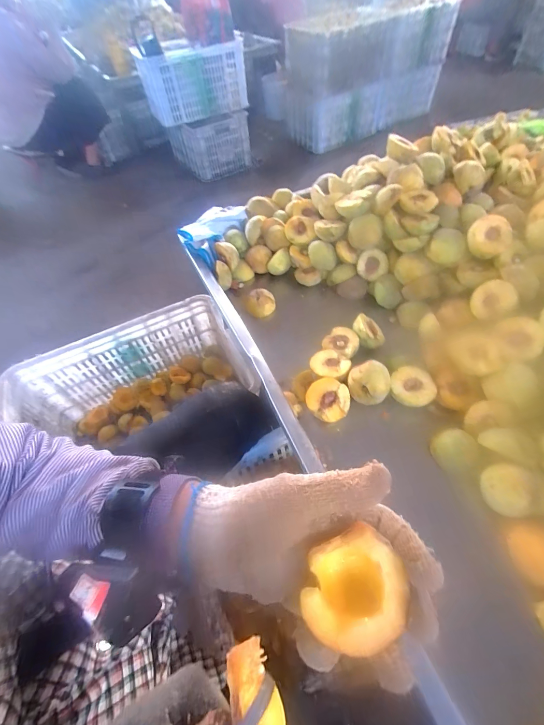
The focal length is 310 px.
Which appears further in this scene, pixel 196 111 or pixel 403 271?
pixel 196 111

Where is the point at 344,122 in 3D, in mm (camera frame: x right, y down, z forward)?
(473, -1568, 2017)

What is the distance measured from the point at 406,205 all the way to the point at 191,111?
6.432 feet

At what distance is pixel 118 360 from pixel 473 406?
0.81m

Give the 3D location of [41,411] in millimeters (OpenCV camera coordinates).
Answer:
(-609, 131, 813)

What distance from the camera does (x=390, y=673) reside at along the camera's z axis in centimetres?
16.0

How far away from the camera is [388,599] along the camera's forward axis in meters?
0.17

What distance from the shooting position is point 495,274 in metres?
0.48

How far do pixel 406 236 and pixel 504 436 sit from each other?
35.6 cm

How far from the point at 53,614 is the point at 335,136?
8.525ft

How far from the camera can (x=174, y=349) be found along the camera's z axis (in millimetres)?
921

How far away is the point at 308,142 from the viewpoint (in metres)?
2.20

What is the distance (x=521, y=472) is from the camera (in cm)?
35.4

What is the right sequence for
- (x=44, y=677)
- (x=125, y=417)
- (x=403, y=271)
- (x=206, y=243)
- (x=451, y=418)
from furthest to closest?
(x=125, y=417)
(x=206, y=243)
(x=403, y=271)
(x=451, y=418)
(x=44, y=677)

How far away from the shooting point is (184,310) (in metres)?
0.84

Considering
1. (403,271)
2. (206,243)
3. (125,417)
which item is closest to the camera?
(403,271)

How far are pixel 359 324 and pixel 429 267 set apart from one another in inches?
5.85

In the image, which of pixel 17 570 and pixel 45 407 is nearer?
pixel 17 570

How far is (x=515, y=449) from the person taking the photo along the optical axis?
1.290ft

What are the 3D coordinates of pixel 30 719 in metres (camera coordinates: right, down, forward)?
(-0.170, 0.251, 0.217)

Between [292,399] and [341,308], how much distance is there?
0.25 metres

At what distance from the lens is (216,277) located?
2.115ft

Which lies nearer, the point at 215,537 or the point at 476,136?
the point at 215,537
